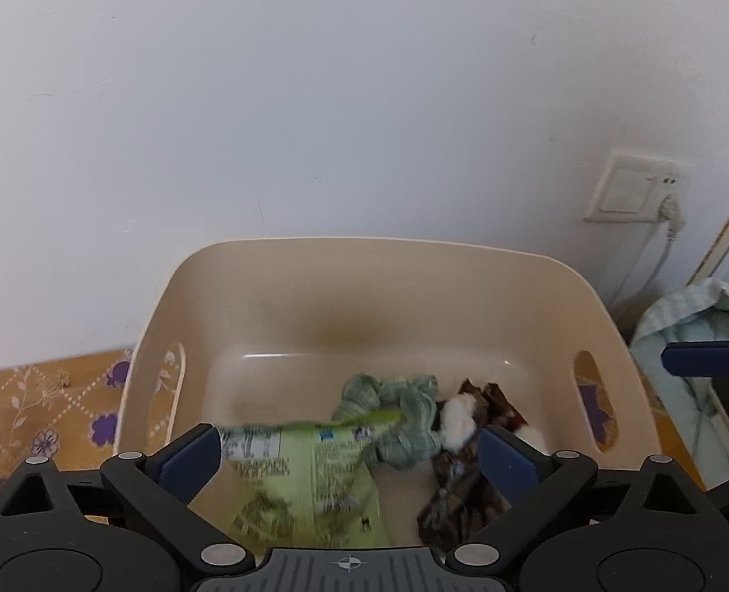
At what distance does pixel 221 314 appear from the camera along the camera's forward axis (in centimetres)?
31.6

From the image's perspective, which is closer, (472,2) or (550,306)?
(472,2)

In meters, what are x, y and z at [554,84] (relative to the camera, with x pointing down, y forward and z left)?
(-0.158, 0.264, -0.138)

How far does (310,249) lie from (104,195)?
15.9cm

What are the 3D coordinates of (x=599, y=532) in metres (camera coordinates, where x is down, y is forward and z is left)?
(0.040, 0.058, -0.041)

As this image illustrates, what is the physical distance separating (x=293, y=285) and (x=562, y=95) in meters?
0.248

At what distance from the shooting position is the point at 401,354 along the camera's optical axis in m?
0.354

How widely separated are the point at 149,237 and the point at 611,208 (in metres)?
0.406

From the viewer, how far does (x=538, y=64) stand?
0.828 feet

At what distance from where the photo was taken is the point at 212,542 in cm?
6.0

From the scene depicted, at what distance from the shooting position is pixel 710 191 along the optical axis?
1.165ft

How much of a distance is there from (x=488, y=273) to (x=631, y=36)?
0.227 meters

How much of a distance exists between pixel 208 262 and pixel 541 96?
266 millimetres

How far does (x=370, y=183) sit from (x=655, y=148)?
266mm

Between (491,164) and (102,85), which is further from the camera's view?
(491,164)

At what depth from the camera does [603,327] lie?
266 mm

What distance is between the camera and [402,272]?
0.999 feet

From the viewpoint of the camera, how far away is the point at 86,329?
0.337 metres

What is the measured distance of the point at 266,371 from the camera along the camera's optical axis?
34.2 cm

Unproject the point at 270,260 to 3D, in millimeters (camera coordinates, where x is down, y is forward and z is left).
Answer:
(-25, 289, 64)
